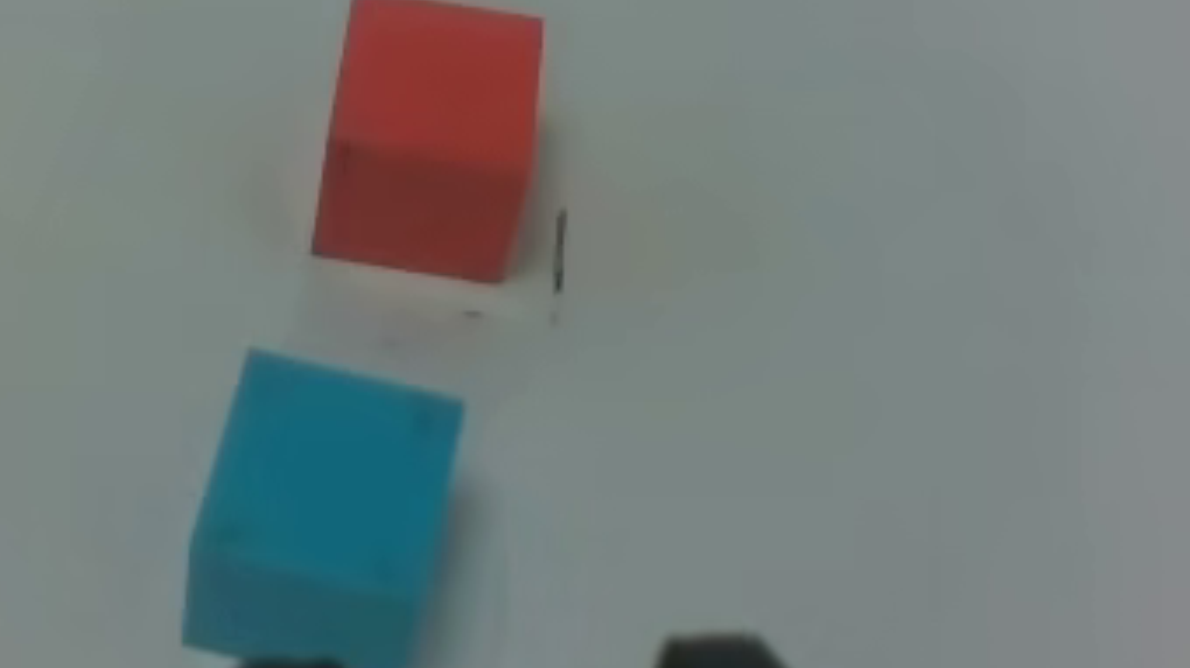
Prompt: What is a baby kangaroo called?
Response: A joey

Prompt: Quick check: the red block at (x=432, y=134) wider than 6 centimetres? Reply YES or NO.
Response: NO

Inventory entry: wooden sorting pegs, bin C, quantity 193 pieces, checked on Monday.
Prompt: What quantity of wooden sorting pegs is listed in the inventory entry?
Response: The entry lists 193 pieces.

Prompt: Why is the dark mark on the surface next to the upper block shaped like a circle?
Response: The dark mark isn't a circle; it is a thin, short line.

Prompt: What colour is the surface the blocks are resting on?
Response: Pale grey

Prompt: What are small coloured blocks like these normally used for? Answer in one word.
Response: Stacking

